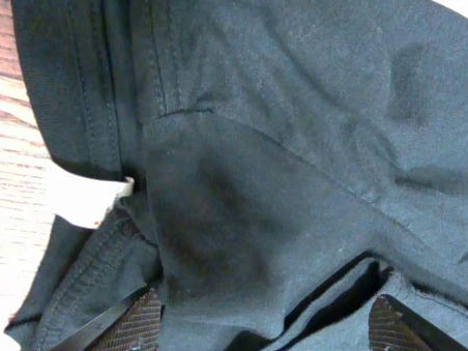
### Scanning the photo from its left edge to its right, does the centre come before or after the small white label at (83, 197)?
after

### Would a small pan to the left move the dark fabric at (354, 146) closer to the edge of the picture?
yes

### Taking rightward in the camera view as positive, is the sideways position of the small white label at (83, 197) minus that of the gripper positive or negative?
negative

